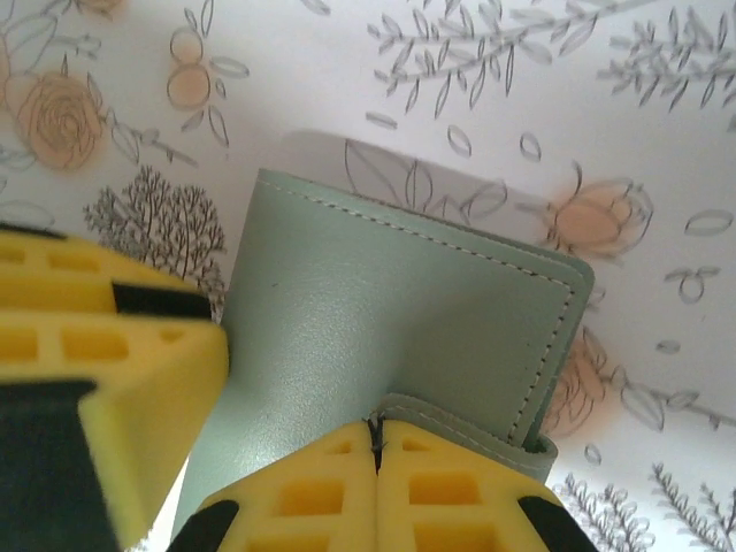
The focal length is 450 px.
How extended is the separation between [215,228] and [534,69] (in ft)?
0.28

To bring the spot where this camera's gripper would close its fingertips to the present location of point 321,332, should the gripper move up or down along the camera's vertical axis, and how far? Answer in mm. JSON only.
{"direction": "up", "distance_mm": 23}

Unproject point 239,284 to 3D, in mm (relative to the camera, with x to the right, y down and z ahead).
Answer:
(-31, 2, 105)

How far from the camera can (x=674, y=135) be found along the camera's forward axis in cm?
9.2

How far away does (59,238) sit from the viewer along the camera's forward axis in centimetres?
10.4

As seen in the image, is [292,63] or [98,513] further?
[292,63]

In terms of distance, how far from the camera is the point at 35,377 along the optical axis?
0.204 ft

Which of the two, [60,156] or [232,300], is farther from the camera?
[60,156]

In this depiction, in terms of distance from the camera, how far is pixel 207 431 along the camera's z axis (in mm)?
108

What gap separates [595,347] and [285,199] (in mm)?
77

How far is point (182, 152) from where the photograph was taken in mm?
119

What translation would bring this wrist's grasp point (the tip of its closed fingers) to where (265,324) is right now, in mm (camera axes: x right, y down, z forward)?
(-25, -24, 8)

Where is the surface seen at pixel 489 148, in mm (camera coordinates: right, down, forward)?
(27, -29, 101)

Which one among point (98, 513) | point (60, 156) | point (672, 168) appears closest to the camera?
point (98, 513)

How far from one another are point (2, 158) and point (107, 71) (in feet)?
0.15

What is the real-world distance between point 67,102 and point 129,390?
0.10 metres

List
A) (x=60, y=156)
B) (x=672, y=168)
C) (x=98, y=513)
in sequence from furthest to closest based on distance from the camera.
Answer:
1. (x=60, y=156)
2. (x=672, y=168)
3. (x=98, y=513)

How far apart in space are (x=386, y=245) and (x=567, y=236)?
0.04 m

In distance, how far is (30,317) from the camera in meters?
0.07

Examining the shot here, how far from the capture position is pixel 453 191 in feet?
0.34

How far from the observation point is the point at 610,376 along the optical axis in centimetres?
10.1

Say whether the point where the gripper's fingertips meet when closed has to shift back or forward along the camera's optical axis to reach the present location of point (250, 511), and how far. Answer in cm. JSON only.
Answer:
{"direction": "back", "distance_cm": 3.3}

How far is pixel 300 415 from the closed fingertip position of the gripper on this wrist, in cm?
1.9

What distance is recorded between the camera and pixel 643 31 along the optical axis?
9.1cm

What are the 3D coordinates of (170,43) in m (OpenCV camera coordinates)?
(-0.052, -0.061, 0.116)

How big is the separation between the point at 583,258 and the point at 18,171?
0.16m

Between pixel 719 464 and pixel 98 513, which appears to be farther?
pixel 719 464
